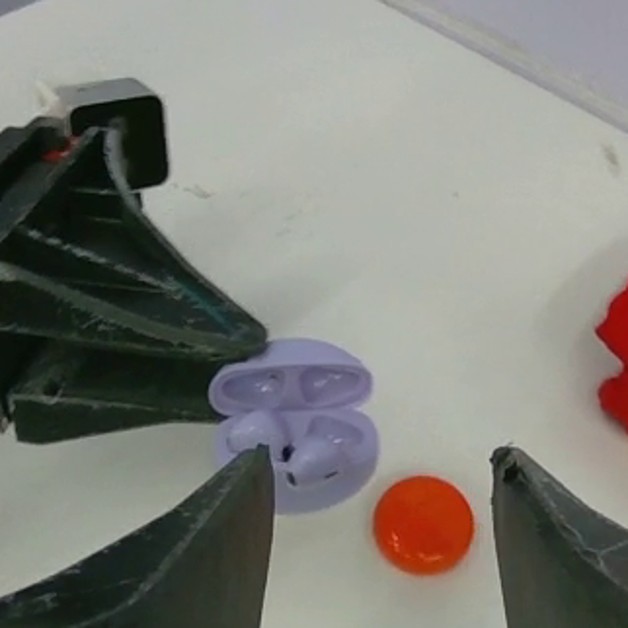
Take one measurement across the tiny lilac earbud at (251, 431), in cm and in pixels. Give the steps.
True size ≈ 1.6 cm
Edges: (231, 427), (288, 438)
Size in the image = √((288 − 231)² + (438 − 427)²) = 58 px
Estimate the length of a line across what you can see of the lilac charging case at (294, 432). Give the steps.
True size ≈ 5.1 cm
Edges: (285, 339), (303, 512)
Size in the image = √((303 − 285)² + (512 − 339)²) = 174 px
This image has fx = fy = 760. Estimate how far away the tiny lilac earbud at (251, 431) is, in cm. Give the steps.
Depth = focal length × true size ÷ size in the image = 760 × 1.6 ÷ 58 = 21.0 cm
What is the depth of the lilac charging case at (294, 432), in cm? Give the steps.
Depth = focal length × true size ÷ size in the image = 760 × 5.1 ÷ 174 = 22.3 cm
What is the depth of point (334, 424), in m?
0.223
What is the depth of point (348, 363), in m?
0.220
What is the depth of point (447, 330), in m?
0.449
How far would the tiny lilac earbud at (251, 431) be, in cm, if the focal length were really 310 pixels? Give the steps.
Depth = focal length × true size ÷ size in the image = 310 × 1.6 ÷ 58 = 8.6 cm
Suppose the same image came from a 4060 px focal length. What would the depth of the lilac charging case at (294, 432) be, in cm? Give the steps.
Depth = focal length × true size ÷ size in the image = 4060 × 5.1 ÷ 174 = 119.0 cm
